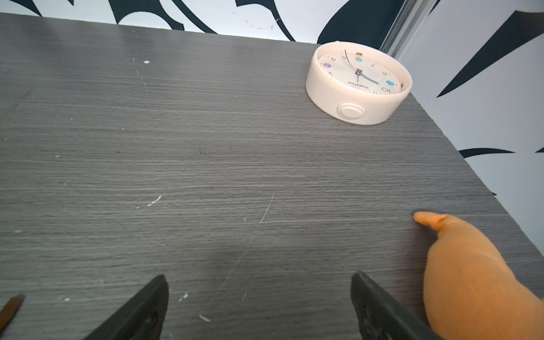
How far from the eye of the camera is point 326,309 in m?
0.12

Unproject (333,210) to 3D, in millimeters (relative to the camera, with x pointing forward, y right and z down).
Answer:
(165, 59, 32)

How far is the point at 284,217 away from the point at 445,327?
0.354ft

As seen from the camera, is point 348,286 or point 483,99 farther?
point 483,99

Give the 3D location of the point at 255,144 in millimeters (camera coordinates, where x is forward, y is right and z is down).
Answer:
(200, -11, -25)

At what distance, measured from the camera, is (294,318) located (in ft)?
0.39

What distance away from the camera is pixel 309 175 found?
185 mm

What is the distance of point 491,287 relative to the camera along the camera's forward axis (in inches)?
3.89

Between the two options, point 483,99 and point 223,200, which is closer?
point 223,200

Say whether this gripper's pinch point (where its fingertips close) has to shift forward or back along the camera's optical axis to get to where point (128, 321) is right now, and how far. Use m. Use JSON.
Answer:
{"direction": "back", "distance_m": 0.028}

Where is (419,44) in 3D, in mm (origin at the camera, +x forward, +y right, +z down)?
(348, 280, -216)

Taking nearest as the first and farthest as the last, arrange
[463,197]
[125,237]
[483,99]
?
[125,237] < [463,197] < [483,99]

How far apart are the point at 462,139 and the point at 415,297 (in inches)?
10.77

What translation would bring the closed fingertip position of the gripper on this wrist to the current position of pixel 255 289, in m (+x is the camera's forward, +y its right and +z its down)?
(0.030, -0.008, 0.022)

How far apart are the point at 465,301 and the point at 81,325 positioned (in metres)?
0.21

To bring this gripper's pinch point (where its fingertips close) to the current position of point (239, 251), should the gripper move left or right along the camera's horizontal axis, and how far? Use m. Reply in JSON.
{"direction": "left", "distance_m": 0.020}

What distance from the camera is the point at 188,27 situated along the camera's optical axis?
36.3 cm

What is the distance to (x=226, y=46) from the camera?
33.2cm

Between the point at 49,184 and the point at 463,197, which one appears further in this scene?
the point at 463,197

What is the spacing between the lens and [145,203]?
15.2 cm

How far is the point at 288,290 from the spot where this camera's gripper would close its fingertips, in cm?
4.2

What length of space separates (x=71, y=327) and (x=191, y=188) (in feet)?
0.33

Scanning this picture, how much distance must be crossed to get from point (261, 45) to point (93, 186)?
12.84 inches

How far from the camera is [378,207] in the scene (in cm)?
17.2

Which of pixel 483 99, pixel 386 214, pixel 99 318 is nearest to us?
pixel 99 318

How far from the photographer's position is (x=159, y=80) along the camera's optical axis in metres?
0.25

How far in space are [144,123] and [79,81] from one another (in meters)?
0.12
